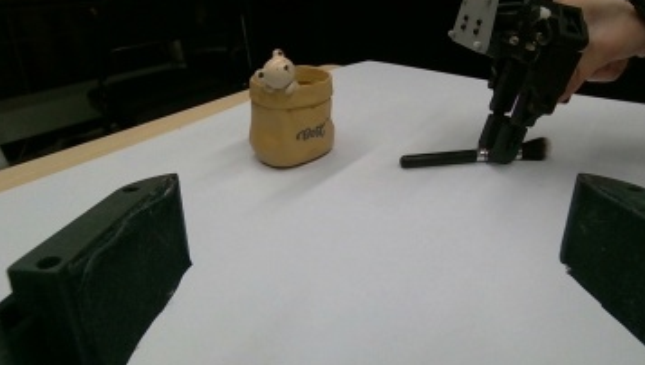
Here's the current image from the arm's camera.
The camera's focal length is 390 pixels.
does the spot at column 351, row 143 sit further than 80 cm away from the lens No.
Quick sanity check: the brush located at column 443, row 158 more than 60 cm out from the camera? No.
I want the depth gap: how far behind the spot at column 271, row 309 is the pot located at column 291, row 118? Subtracting the depth of the spot at column 271, row 309 from that of the pot located at column 291, row 118 gives 12.3 cm.
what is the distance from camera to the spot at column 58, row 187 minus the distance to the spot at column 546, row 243 Seen from the camera, the spot at column 58, row 187 lies further off than the spot at column 546, row 243 by about 9.8 cm.
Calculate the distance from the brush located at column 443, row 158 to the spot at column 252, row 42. As the crow flies, the brush located at column 443, row 158 to the spot at column 252, row 42 is 177.9 cm.
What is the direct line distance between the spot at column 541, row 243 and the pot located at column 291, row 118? Measured in 3D, the distance from the spot at column 541, row 243 to the pot located at column 291, row 118 is 22.6 cm.
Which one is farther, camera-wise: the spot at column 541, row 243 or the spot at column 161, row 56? Of the spot at column 541, row 243 and the spot at column 161, row 56, the camera is farther from the spot at column 161, row 56.
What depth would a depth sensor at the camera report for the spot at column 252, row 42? The spot at column 252, row 42 has a depth from the camera of 195.6 cm.
